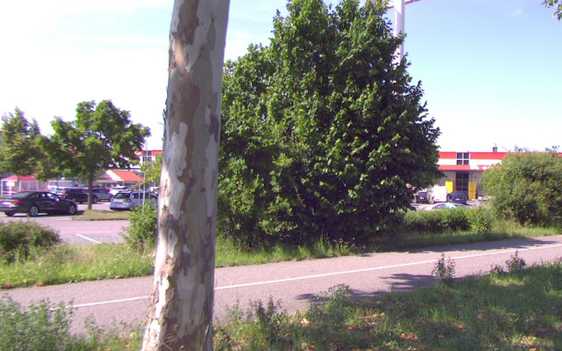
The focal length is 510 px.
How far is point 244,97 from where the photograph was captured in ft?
44.8

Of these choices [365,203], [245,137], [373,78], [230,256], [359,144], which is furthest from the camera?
[373,78]

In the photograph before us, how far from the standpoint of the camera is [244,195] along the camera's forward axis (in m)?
11.1

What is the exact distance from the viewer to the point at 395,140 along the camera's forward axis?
14.0 m

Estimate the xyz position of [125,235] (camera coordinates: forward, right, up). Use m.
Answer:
(10.25, -2.98, -1.13)

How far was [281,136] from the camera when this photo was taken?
41.0 ft

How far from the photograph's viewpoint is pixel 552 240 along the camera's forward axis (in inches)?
595

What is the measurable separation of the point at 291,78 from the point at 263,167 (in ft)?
9.11

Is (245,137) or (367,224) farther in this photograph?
(367,224)

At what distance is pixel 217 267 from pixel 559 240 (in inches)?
438

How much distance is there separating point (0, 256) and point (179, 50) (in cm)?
774

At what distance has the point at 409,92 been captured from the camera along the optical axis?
13.2 metres

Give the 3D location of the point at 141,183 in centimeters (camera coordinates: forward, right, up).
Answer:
(1260, -328, -18)

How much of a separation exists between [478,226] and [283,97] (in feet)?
30.4

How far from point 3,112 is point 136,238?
29.6 m

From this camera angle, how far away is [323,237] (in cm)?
1328

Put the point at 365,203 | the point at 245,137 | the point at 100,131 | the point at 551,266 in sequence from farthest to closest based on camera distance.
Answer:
the point at 100,131 → the point at 365,203 → the point at 245,137 → the point at 551,266

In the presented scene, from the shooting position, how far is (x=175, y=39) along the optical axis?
322 cm

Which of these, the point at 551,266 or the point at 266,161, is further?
the point at 266,161

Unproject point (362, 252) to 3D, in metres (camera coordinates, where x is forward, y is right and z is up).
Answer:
(12.12, 1.97, -1.77)

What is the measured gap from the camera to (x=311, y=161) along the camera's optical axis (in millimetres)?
12629

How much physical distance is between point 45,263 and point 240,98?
21.2 feet

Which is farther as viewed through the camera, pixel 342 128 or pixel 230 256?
pixel 342 128
